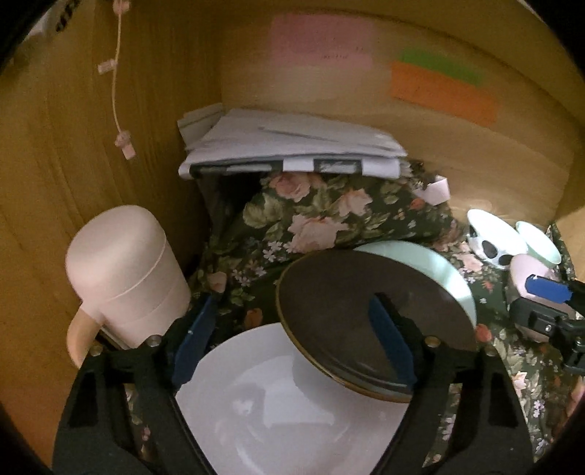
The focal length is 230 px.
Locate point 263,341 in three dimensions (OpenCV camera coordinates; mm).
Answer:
(-24, 88, 172)

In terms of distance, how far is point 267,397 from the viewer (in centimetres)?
14.8

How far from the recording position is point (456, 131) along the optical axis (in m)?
0.26

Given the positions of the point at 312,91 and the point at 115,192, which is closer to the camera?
the point at 115,192

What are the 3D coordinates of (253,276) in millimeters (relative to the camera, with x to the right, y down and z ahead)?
(-46, 48, 258)

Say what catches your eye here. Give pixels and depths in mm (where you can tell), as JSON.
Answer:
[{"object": "white plate", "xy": [293, 409], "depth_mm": 140}, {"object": "brown plate", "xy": [332, 304]}]

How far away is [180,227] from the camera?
0.780 feet

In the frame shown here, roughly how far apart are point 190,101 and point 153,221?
19.0cm

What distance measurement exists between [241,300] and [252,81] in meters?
0.31

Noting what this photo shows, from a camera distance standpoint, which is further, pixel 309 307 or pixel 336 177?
pixel 336 177

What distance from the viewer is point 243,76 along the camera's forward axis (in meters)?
0.27

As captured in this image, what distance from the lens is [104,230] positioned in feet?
0.35

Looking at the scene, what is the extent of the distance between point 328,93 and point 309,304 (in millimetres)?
285

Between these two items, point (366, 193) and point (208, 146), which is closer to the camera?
point (208, 146)

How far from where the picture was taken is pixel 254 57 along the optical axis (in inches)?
9.97

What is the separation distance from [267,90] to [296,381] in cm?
36.5

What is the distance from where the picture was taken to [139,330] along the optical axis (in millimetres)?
115

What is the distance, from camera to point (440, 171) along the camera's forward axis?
310 mm
